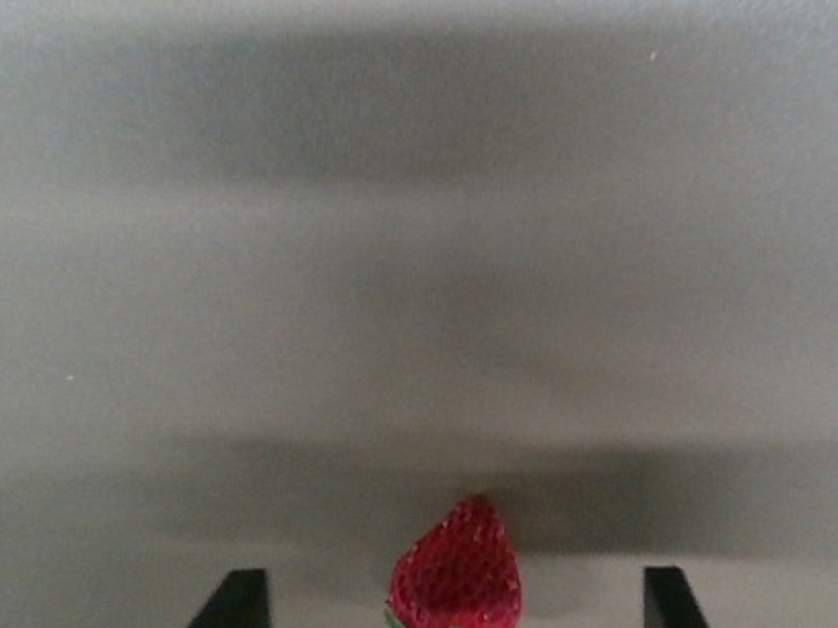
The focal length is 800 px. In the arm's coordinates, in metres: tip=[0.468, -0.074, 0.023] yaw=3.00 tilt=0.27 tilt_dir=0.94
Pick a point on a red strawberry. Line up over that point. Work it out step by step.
Red strawberry: pixel (456, 594)
Spot straight below the gripper: (468, 545)
Error right in the image: about -0.002 m
Error up in the image: about -0.007 m
Image right, in the arm's axes = (cos(yaw), sin(yaw)) = (cos(3.00), sin(3.00)) = (-0.990, 0.141)
Image up, in the arm's axes = (-sin(yaw), cos(yaw)) = (-0.141, -0.990)
Move = error right * image right + error up * image up = -0.002 * (-0.990, 0.141) + (-0.007) * (-0.141, -0.990) = (0.003, 0.007) m
Goal = tip + move = (0.468, -0.074) + (0.003, 0.007) = (0.471, -0.067) m
Distance to move = sqrt(0.003^2 + 0.007^2) = 0.008 m
Lined up before the move (within 0.02 m)? 0.008 < 0.02, so yes
